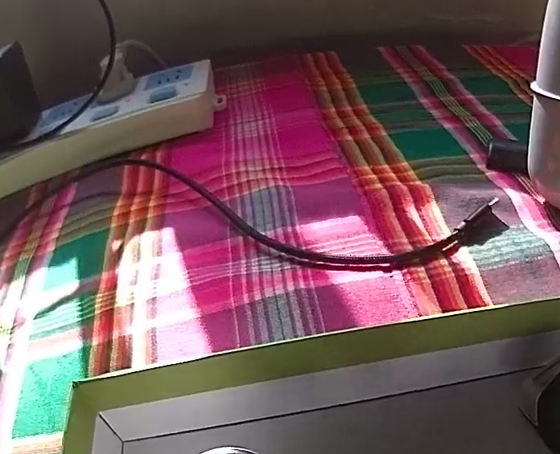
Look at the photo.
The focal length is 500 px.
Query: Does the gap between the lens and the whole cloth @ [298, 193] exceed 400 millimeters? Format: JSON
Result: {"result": false}
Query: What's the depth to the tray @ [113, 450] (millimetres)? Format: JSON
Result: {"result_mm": 140}
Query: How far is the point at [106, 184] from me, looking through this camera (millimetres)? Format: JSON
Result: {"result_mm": 290}
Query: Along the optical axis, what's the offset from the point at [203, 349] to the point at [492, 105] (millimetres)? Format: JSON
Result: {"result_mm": 132}
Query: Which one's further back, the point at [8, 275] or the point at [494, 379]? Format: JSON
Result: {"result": "point at [8, 275]"}
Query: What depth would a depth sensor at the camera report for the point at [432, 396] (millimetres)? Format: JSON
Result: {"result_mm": 145}
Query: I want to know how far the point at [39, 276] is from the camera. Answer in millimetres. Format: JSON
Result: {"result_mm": 236}
